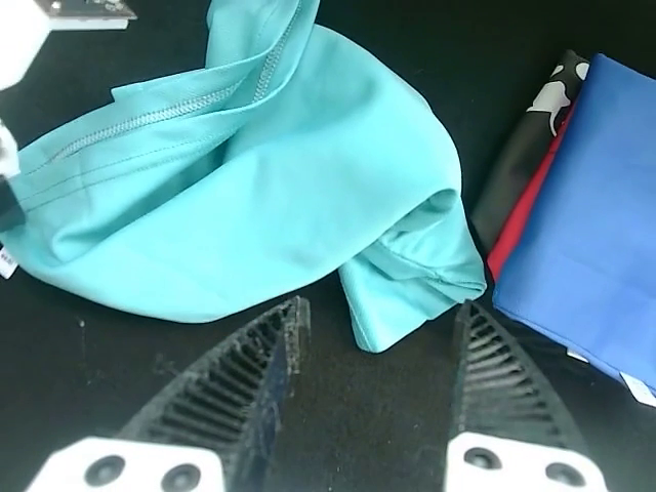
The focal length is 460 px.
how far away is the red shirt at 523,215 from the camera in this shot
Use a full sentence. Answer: Relative to the camera, the red shirt at 523,215 sits at a depth of 26.6 cm.
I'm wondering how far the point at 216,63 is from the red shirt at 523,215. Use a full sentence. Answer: Going straight from the red shirt at 523,215 to the point at 216,63 covers 19.5 cm.
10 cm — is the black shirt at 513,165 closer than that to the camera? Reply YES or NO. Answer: NO
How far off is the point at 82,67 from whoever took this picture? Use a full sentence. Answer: The z-distance from the camera to the point at 82,67 is 27.7 cm.
